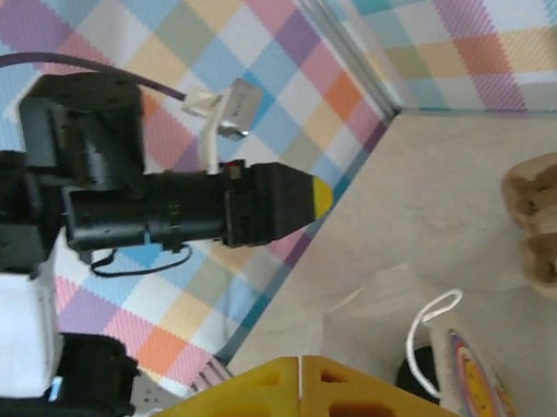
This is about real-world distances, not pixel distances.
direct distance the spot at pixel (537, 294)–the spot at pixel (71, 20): 32 inches
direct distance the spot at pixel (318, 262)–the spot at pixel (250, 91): 24 inches
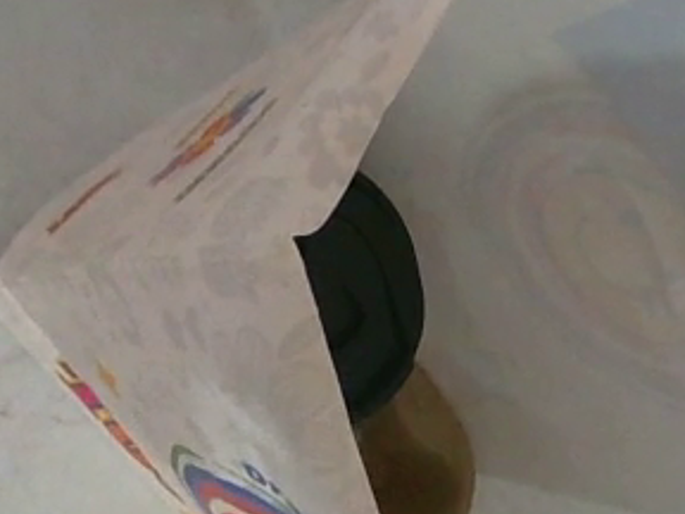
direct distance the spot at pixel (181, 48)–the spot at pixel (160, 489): 8 inches
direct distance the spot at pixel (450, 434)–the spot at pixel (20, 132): 9 inches
